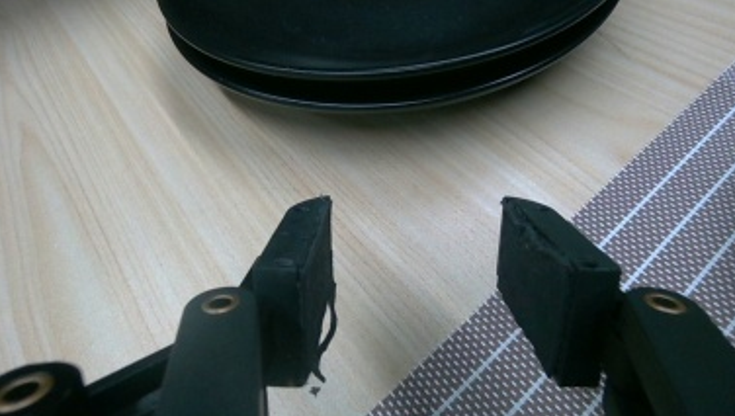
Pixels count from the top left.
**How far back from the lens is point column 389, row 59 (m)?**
0.138 m

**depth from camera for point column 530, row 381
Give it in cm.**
11.4 cm

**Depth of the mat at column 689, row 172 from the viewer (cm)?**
14.2 cm

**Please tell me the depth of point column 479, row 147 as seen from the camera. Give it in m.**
0.160 m

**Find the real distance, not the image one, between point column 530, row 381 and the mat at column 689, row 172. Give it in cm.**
9.4 cm

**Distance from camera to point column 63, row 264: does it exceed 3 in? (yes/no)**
yes

